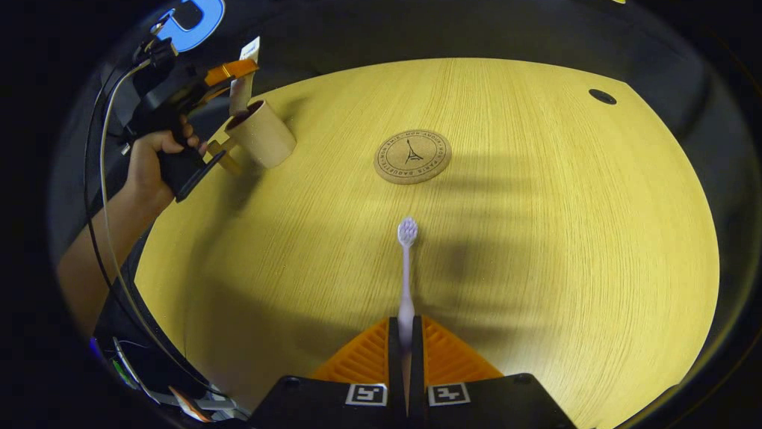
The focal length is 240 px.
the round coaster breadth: 9.1cm.
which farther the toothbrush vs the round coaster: The round coaster.
